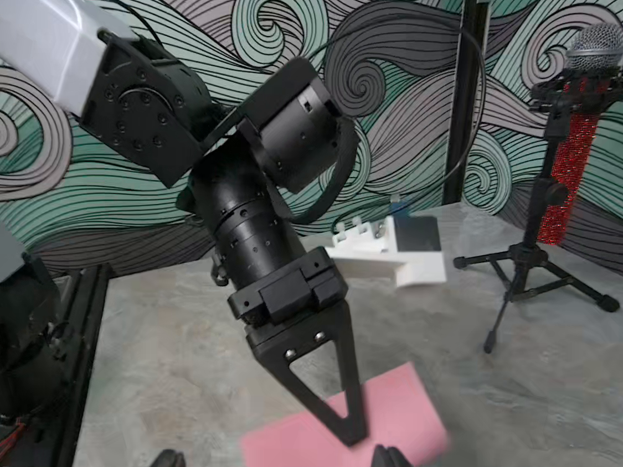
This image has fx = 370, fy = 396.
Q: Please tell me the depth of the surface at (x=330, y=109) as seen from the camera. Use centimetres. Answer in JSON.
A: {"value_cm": 26}
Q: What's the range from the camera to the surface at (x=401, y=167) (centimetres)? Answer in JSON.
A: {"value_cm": 83}
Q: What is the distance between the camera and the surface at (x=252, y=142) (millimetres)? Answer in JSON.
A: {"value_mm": 258}
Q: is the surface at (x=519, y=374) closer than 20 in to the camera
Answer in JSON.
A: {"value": true}
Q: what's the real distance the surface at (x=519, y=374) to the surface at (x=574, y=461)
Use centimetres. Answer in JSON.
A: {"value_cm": 10}
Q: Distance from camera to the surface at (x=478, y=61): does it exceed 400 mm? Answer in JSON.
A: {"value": true}
